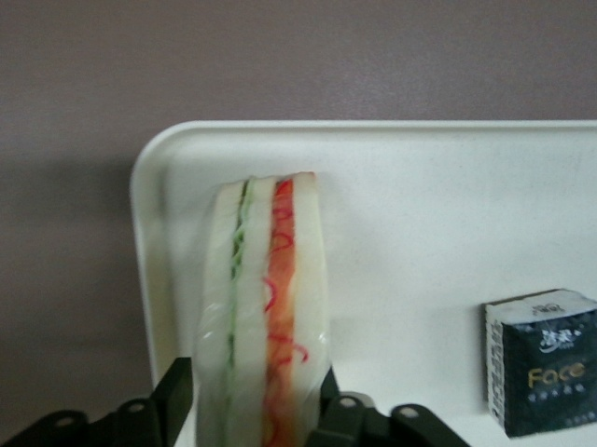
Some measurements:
Query: Identify whichever of the sandwich seen at [270, 316] and the spot at pixel [298, 198] lies farther from the camera.
(A) the sandwich seen at [270, 316] (B) the spot at pixel [298, 198]
Result: B
Query: Check whether the distance from the camera to the spot at pixel [224, 358] exceeds 250 mm.
(A) Yes (B) No
Result: B
Query: What's the depth of the spot at pixel [459, 32] in this frame?
(A) 119 mm (B) 185 mm (C) 49 mm (D) 76 mm
Result: B
